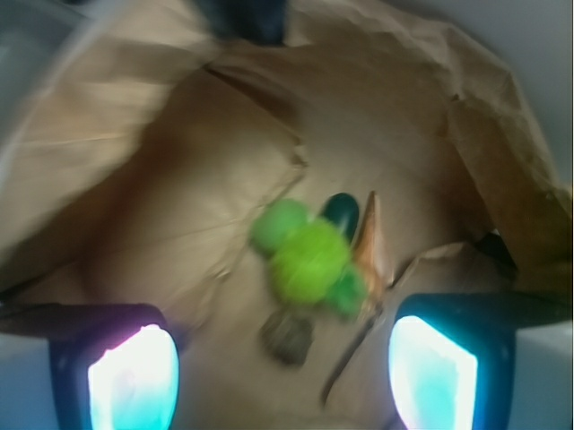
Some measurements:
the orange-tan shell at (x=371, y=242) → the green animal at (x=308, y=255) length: 62 millimetres
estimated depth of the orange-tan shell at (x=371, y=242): 188 millimetres
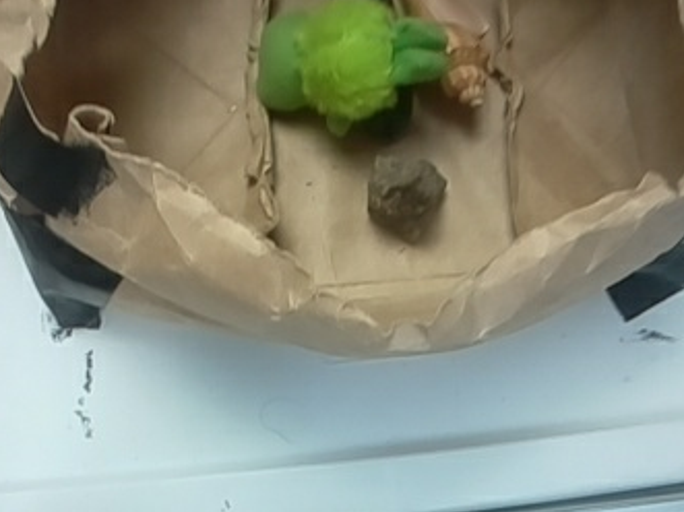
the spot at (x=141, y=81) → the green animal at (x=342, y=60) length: 94 millimetres
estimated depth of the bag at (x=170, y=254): 162 millimetres
